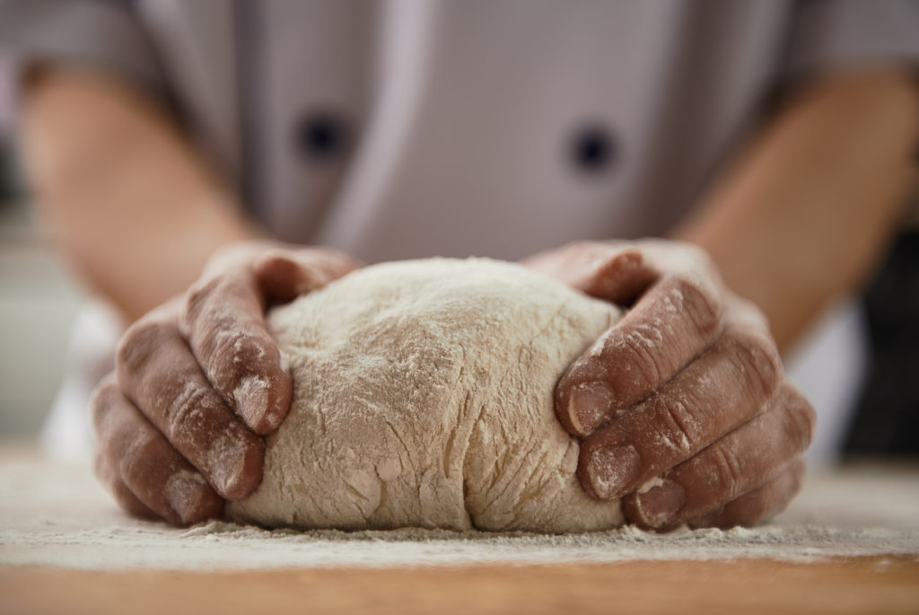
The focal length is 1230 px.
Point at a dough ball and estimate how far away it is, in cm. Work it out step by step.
Location: (430, 401)
Opposite edges: (267, 440), (617, 316)
Apparent size = √((617 − 267)² + (440 − 316)²) = 371 px
True size ≈ 15.0 cm
Distance = focal length × true size ÷ apparent size = 1230 × 15.0 ÷ 371 = 49.7 cm
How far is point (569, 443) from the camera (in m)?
0.495
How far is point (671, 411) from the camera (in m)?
0.489
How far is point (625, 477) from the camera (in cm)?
48.5
